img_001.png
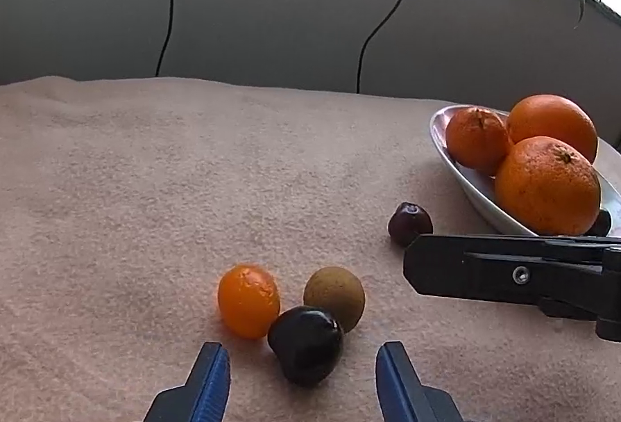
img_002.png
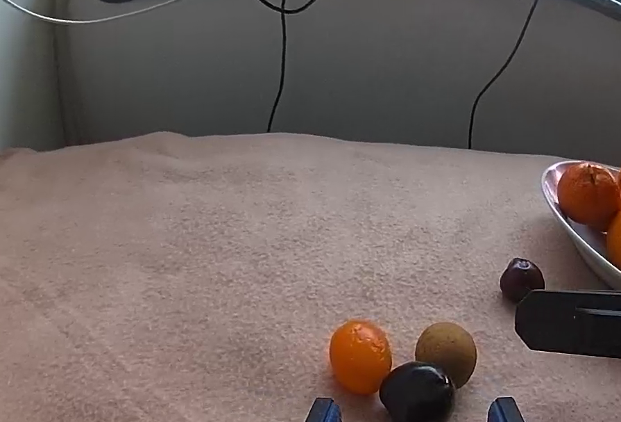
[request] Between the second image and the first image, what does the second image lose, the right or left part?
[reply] right
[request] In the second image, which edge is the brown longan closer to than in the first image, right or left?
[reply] right
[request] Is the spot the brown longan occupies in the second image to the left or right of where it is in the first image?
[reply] right
